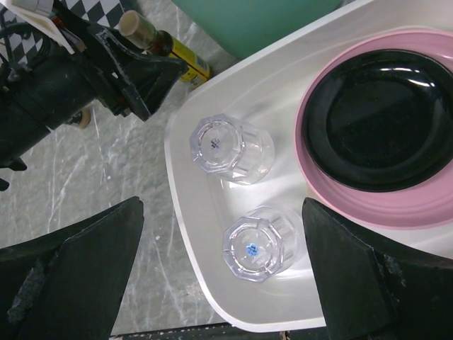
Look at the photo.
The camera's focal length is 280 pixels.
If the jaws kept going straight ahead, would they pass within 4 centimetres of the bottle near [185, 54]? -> No.
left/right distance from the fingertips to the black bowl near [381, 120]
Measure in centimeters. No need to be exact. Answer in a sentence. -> Compared with the fingertips, the black bowl near [381, 120] sits off to the side by 16 centimetres right.
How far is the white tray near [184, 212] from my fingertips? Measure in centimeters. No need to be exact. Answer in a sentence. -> Distance from the claw tips to the white tray near [184, 212] is estimated at 19 centimetres.
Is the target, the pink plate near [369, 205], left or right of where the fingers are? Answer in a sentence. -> In the photo, the pink plate near [369, 205] is found to the right of the gripper.
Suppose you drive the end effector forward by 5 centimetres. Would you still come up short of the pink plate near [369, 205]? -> Yes.
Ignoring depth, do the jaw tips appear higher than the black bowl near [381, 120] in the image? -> No.
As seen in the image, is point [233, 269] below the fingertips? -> Yes.
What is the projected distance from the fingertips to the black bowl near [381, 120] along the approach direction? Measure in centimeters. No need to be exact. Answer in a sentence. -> The along-axis distance from the fingertips to the black bowl near [381, 120] works out to 15 centimetres.
